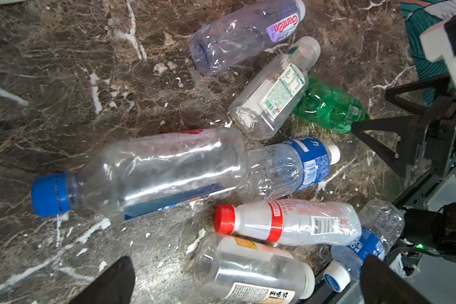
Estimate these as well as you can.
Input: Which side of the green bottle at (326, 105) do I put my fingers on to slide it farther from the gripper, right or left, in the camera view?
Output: left
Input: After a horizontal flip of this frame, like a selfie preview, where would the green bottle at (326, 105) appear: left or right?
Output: left
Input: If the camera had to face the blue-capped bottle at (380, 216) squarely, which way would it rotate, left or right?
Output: right
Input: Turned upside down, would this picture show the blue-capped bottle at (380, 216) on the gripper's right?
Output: no
